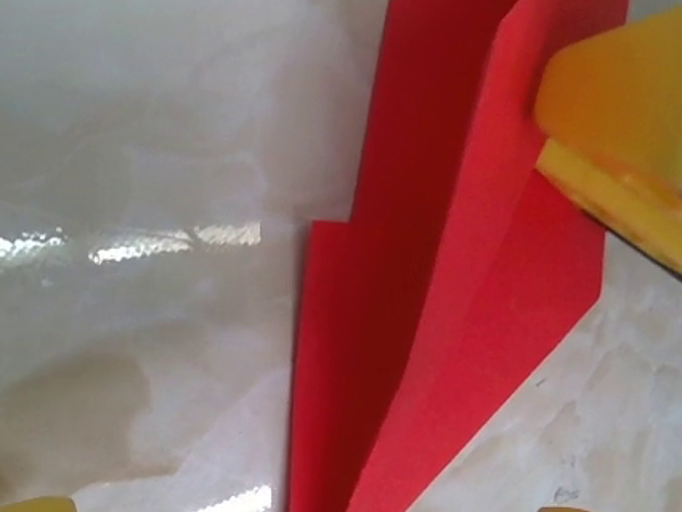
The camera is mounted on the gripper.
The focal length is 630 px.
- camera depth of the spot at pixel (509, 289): 17.3 cm
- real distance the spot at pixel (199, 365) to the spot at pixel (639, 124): 8.4 cm
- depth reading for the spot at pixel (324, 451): 13.4 cm
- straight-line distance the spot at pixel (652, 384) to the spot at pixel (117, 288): 20.0 cm
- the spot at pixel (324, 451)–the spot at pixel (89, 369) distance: 5.4 cm
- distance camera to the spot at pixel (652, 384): 23.2 cm
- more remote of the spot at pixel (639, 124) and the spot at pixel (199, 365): The spot at pixel (199, 365)
